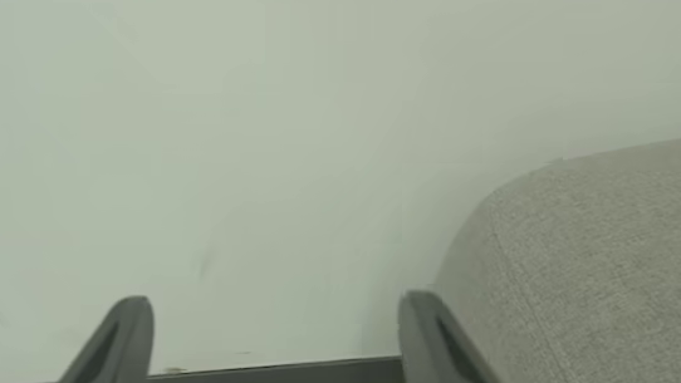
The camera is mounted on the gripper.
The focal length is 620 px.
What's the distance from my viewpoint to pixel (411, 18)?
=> about 487mm
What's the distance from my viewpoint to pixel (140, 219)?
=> about 559mm
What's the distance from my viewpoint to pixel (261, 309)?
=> about 619mm
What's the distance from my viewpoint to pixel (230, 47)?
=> about 488mm
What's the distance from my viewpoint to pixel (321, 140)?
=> about 531mm
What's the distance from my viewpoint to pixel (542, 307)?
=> about 309mm
